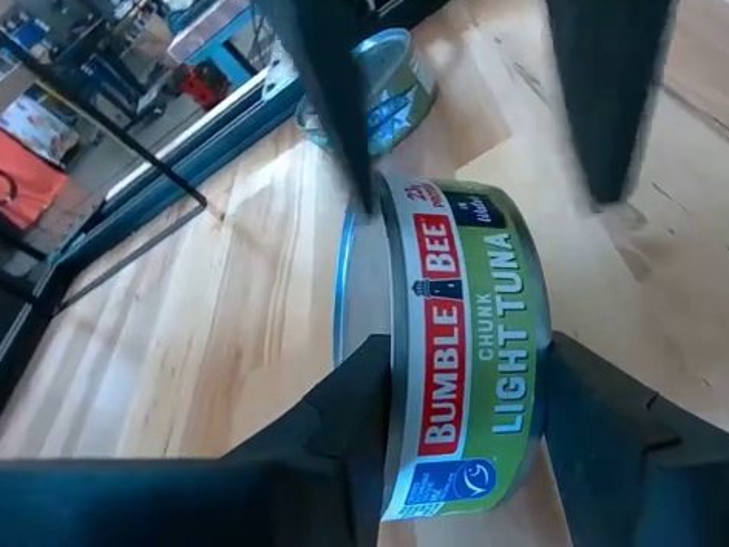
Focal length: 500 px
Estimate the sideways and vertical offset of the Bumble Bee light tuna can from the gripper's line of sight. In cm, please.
0.2 cm to the left, 1.6 cm up

